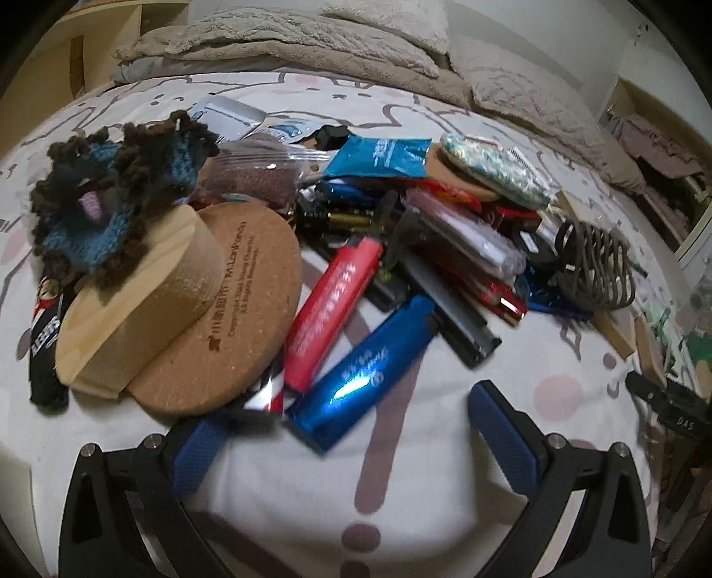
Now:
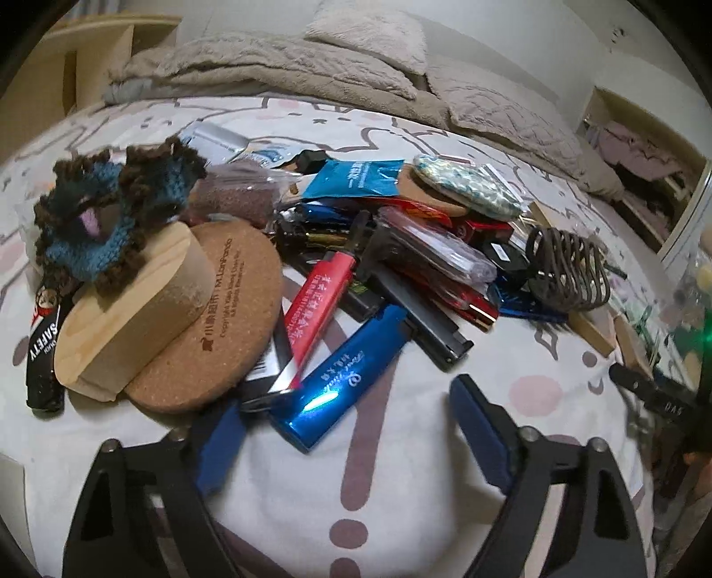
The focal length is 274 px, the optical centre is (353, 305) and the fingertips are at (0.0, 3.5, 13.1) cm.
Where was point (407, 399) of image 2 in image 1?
[430, 400]
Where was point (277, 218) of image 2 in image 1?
[296, 196]
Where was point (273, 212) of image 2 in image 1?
[293, 191]
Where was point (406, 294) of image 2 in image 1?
[434, 284]
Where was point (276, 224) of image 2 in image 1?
[295, 203]
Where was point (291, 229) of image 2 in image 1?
[312, 209]
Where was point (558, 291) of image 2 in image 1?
[586, 288]
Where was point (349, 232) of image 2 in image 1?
[374, 214]
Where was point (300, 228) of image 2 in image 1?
[321, 208]
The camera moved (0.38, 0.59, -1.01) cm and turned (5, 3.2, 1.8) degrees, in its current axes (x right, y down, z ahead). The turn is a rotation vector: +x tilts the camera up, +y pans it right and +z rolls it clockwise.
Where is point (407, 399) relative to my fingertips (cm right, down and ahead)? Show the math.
Match in image 1: (430, 400)
Lens distortion: small
With the camera's turn undone = (430, 400) rotated by (-5, -3.2, -1.8) degrees = (419, 424)
Disparity in y = 424 - 399 = 25 px
Pixels from centre = 424 - 305 = 119 px
Depth = (focal length * move down - pixels from centre * move ahead) / disparity = (274 * 0.59 - 119 * (-1.01)) / 25 = (161.66 - (-120.19)) / 25 = 281.85 / 25 = 11.3 cm
Right of the camera ~ 2.4 cm
Down from the camera ~ 4.1 cm
From the fingertips = (right, down, depth) - fingertips = (2.4, 4.1, 11.3) - (0.0, 3.5, 13.1) = (2.4, 0.6, -1.8) cm
If I closed now, would that point be between the fingertips? maybe
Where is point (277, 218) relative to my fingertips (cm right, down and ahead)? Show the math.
Match in image 1: (296, 196)
Lens distortion: small
With the camera's turn undone = (296, 196) rotated by (-5, -3.2, -1.8) degrees = (279, 224)
Disparity in y = 224 - 218 = 6 px, too small to triangulate
Estimated depth ~ 14.8 cm
Right of the camera ~ -4.3 cm
Down from the camera ~ -5.0 cm
From the fingertips = (right, down, depth) - fingertips = (-4.3, -5.0, 14.8) - (0.0, 3.5, 13.1) = (-4.3, -8.5, 1.7) cm
If I closed now, would that point be between the fingertips? no
